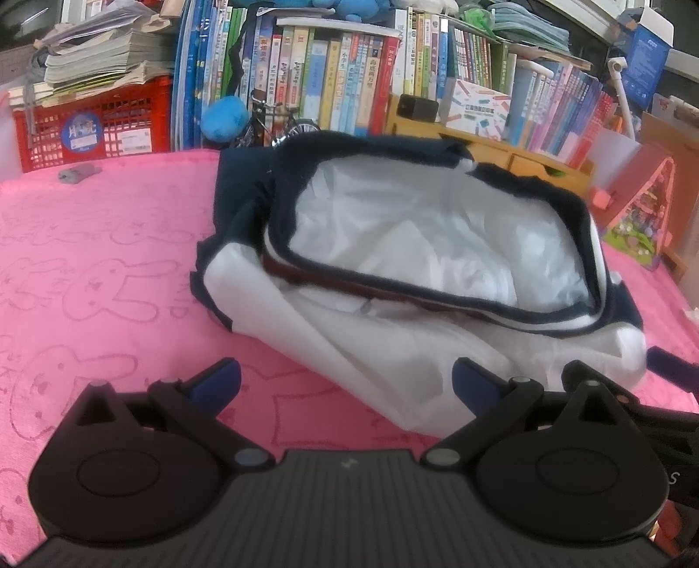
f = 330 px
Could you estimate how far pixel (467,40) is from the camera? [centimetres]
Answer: 45.4 cm
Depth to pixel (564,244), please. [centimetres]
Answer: 24.2 cm
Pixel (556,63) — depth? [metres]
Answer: 0.437 m
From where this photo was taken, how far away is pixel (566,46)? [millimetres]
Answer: 461 mm
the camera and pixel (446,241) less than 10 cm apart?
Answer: no
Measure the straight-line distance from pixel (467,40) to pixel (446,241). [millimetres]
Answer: 477 mm
